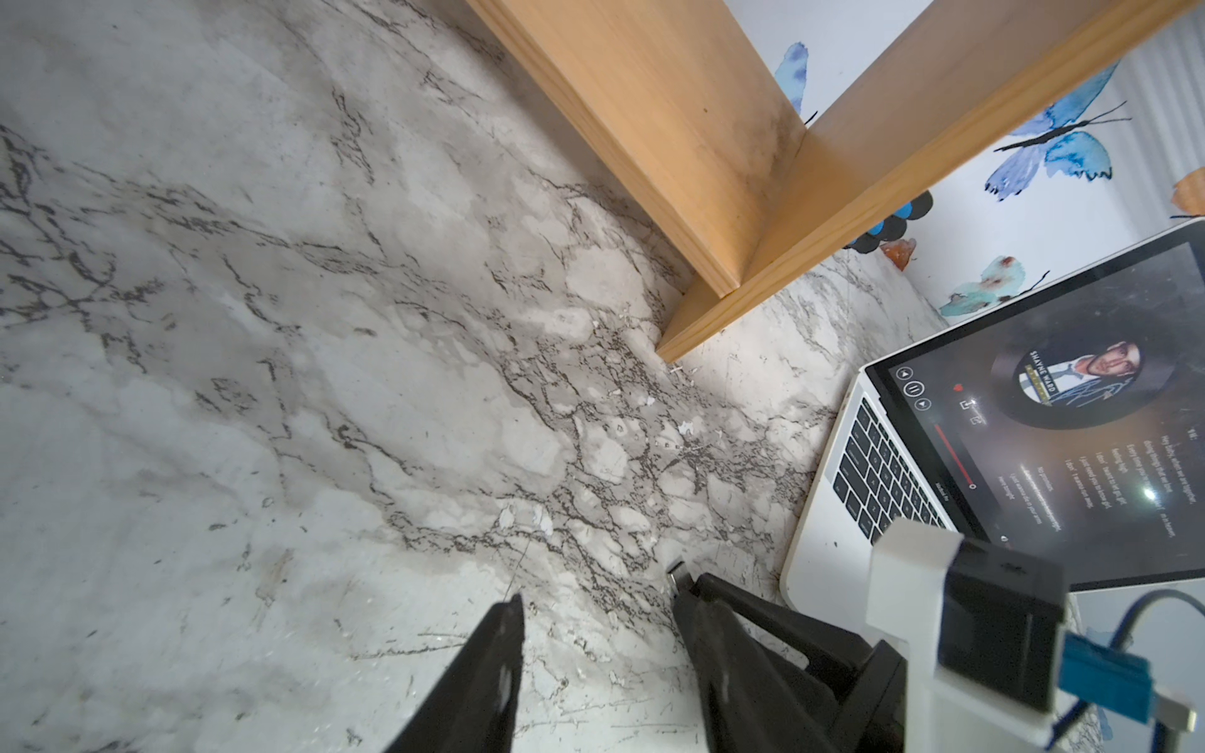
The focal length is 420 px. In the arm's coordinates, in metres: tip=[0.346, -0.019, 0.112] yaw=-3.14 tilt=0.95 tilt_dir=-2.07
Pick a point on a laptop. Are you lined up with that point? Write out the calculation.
Laptop: at (1023, 432)
Spot straight below the gripper: (469, 583)
Error right in the image ≈ 0.409 m
Error up in the image ≈ 0.092 m
Image right, in the arm's axes = (cos(yaw), sin(yaw)) = (cos(-3.14), sin(-3.14)) = (-1.000, -0.002)
Image up, in the arm's axes = (-sin(yaw), cos(yaw)) = (0.002, -1.000)
Move = error right × image right + error up × image up = 0.409 × (-1.000, -0.002) + 0.092 × (0.002, -1.000) = (-0.409, -0.093) m
Target = tip + move = (0.346, -0.019) + (-0.409, -0.093) = (-0.063, -0.112) m
Distance to move = √((-0.409)² + (-0.093)²) = 0.419 m
Lined up (within 0.02 m)? 0.419 ≥ 0.02, so no
